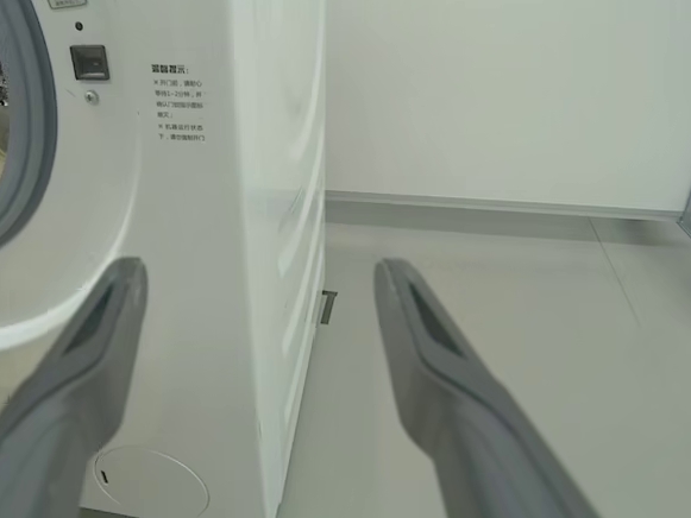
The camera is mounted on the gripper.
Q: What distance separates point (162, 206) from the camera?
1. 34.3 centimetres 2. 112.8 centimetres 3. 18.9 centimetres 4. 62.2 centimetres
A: 1.
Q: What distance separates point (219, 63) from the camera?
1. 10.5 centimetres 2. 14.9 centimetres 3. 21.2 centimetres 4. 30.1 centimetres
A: 4.
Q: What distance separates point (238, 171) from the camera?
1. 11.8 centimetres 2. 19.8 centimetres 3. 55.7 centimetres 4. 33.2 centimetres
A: 4.
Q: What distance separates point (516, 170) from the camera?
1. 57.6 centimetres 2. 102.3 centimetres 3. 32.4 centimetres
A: 2.
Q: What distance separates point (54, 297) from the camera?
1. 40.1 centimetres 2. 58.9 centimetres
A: 1.
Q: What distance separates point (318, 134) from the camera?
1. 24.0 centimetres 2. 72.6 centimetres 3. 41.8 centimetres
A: 2.
